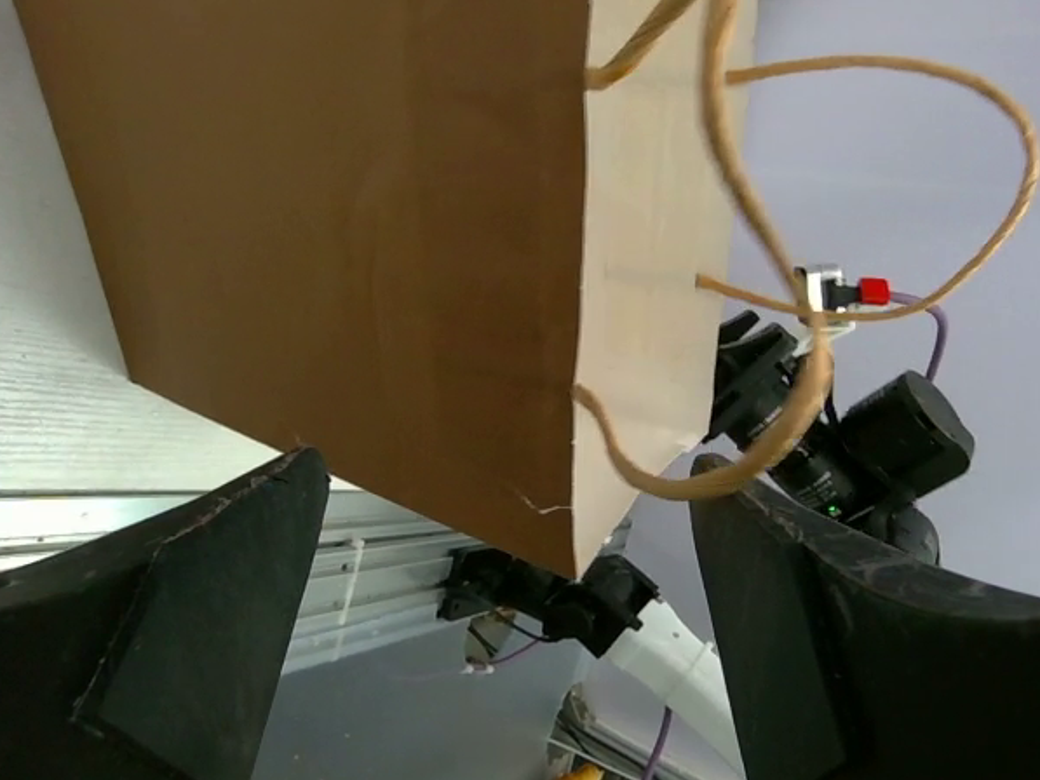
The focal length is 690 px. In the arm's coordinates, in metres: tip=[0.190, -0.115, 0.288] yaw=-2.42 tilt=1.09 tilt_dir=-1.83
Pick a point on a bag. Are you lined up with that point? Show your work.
Bag: pixel (333, 227)
Spot straight below the gripper: left of the picture
Gap right in the picture ≈ 0.042 m
Gap up in the picture ≈ 0.039 m
Picture right, in the arm's axes = (cos(yaw), sin(yaw)) = (cos(-2.42), sin(-2.42)) = (-0.751, -0.661)
Picture up, in the arm's axes = (-sin(yaw), cos(yaw)) = (0.661, -0.751)
Move = gap right × picture right + gap up × picture up = 0.042 × (-0.751, -0.661) + 0.039 × (0.661, -0.751) = (-0.006, -0.057) m
New position = tip + move = (0.190, -0.115) + (-0.006, -0.057) = (0.184, -0.172) m
Distance to move = √((-0.006)² + (-0.057)²) = 0.057 m
Lined up (within 0.02 m)? 0.057 ≥ 0.02, so no
